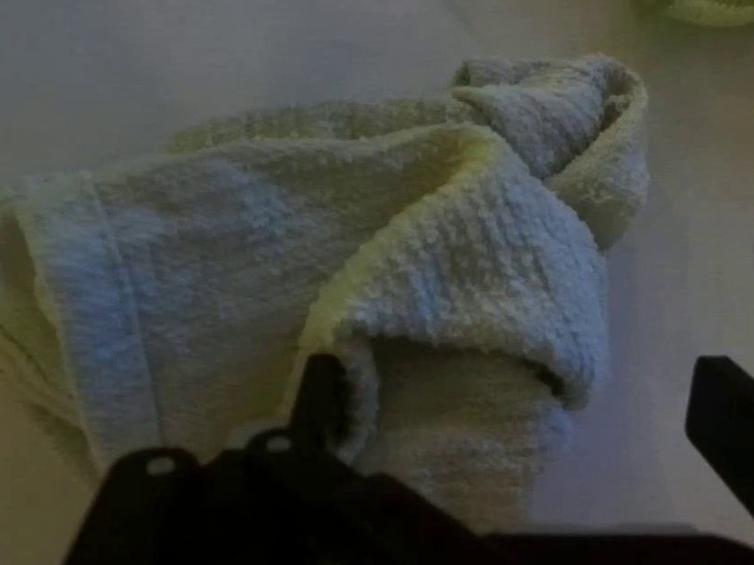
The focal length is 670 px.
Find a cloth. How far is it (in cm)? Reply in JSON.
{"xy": [216, 272], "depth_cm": 15.7}
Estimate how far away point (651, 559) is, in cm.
9.0
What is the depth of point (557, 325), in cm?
15.6
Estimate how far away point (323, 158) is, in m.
0.16
